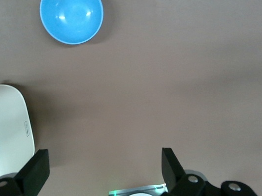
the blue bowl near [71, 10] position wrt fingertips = Left: 99mm, up: 199mm, forward: 299mm
